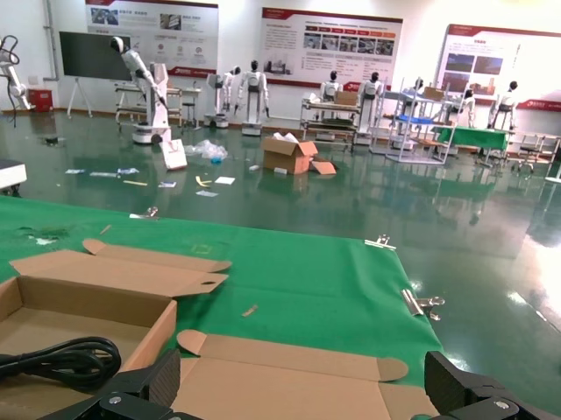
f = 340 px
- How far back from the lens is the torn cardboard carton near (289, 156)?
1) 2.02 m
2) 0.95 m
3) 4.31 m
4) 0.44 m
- 3) 4.31 m
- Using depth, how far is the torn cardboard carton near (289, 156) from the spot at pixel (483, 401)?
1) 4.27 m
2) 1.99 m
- 1) 4.27 m
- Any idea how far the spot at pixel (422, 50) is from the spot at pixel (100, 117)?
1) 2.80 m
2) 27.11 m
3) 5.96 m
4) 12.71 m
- 3) 5.96 m
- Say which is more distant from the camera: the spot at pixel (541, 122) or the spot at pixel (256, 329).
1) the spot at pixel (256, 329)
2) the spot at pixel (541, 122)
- 2) the spot at pixel (541, 122)
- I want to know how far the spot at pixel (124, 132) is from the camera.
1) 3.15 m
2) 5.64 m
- 2) 5.64 m
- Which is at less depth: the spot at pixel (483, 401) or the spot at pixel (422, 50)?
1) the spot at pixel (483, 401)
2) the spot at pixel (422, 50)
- 1) the spot at pixel (483, 401)
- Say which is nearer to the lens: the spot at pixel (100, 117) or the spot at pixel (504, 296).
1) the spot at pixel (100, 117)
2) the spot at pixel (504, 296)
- 2) the spot at pixel (504, 296)
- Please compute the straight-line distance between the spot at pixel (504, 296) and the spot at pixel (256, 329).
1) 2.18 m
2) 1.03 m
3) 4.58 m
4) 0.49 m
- 1) 2.18 m
